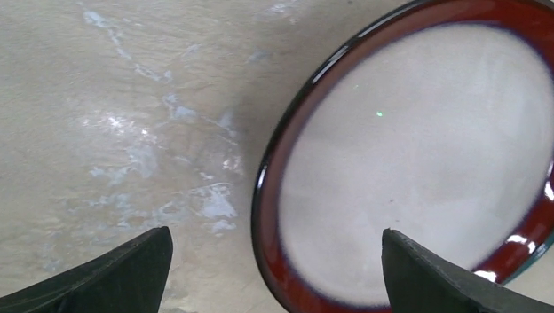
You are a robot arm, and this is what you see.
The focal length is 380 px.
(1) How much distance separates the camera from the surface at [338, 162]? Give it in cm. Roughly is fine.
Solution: roughly 21 cm
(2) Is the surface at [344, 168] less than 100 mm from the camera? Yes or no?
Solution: no
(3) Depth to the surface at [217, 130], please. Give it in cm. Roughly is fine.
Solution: roughly 21 cm
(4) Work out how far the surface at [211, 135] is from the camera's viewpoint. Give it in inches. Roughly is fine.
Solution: roughly 8 in
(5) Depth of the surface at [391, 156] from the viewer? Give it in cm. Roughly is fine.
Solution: roughly 22 cm
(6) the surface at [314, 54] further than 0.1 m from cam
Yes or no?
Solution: yes
